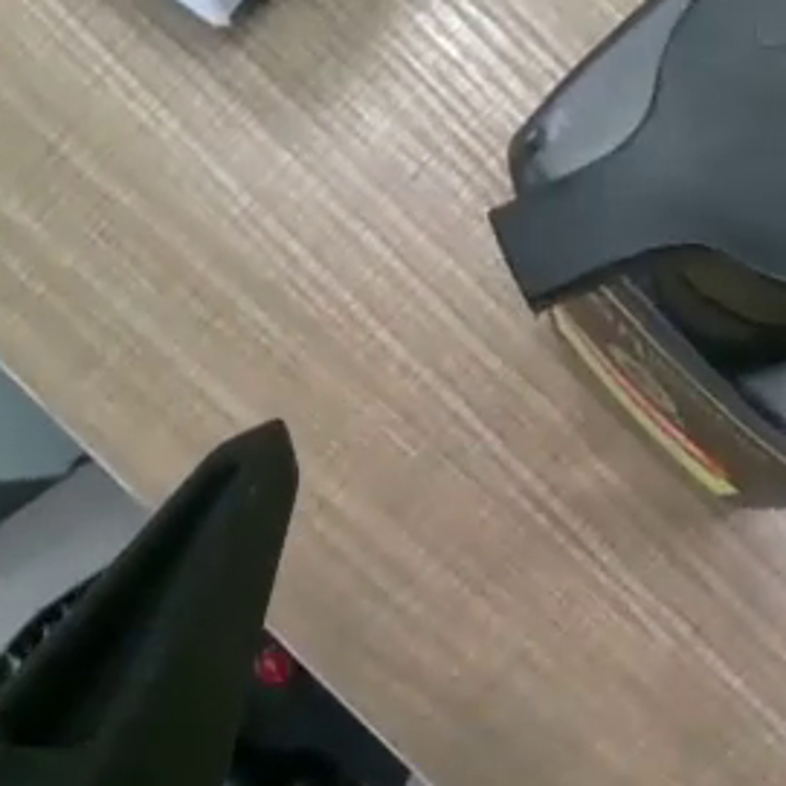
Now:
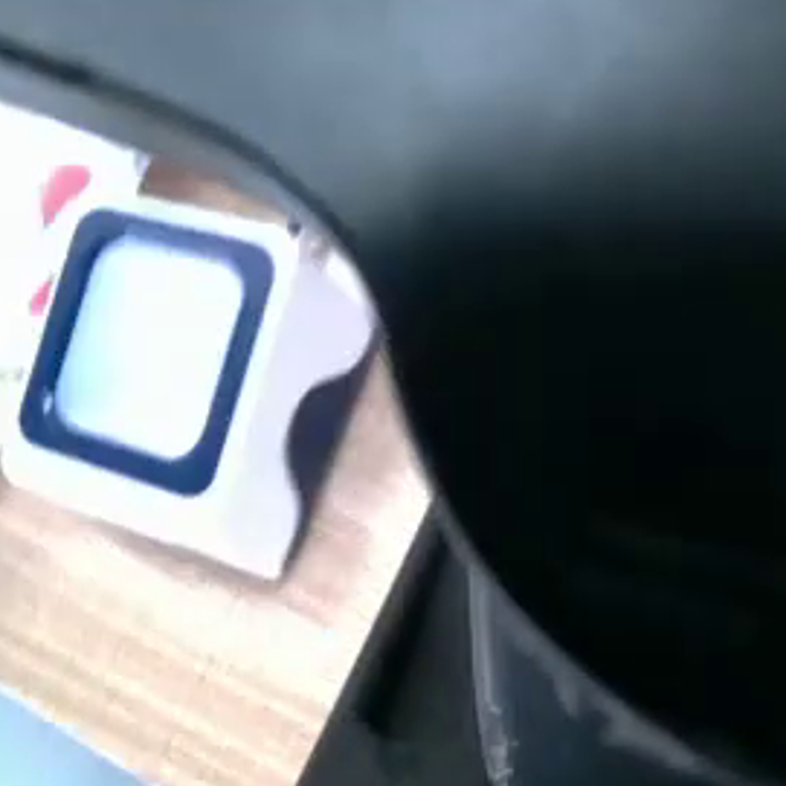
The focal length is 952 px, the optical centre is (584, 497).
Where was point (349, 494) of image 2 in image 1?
out of view
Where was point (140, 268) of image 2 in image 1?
out of view
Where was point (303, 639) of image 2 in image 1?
[234, 142]
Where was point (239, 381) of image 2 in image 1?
out of view
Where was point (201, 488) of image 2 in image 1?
out of view
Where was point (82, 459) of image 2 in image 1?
out of view
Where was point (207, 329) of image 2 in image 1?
out of view
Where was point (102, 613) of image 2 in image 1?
out of view
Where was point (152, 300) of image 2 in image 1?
out of view
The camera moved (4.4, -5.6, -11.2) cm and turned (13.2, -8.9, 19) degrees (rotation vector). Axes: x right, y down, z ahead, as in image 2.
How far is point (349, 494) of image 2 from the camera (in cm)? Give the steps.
Same point in image 1: out of view, so can't triangulate
Estimated depth: about 35.0 cm
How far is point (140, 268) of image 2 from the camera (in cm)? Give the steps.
Same point in image 1: out of view, so can't triangulate
Estimated depth: about 32.2 cm
